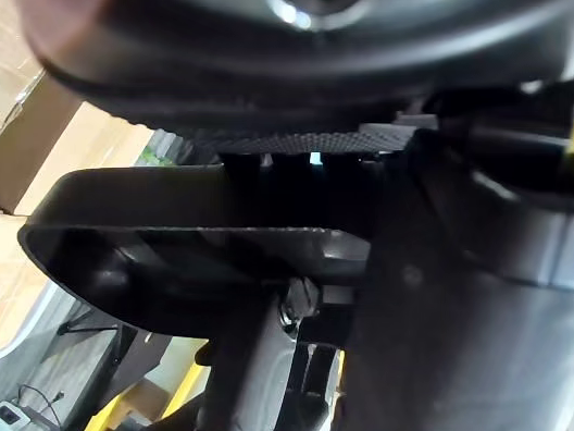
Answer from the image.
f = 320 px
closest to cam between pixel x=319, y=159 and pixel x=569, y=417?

pixel x=569, y=417

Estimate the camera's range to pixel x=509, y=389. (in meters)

0.054 m

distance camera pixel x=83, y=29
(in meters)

0.047 m

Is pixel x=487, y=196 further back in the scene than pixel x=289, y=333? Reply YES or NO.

NO

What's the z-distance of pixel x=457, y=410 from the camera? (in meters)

0.060 m

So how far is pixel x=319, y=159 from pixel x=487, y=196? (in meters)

0.058 m

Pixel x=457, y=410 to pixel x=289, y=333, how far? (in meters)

0.111 m

